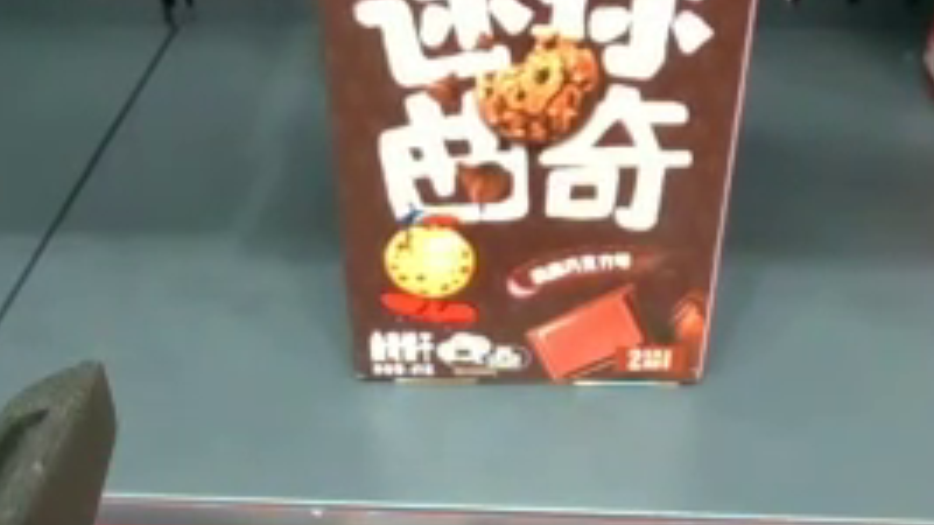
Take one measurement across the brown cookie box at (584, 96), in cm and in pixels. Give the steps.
Real size ~ 7.8 cm
Opposite edges: (334, 96), (739, 96)
Size in the image = 739 - 334 = 405 px
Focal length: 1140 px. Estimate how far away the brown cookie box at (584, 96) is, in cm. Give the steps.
Depth = focal length * real size / size in the image = 1140 * 7.8 / 405 = 22.0 cm
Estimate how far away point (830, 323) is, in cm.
28.5
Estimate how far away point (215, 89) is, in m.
0.411
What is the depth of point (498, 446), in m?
0.256
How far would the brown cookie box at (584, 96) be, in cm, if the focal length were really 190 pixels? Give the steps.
Depth = focal length * real size / size in the image = 190 * 7.8 / 405 = 3.7 cm
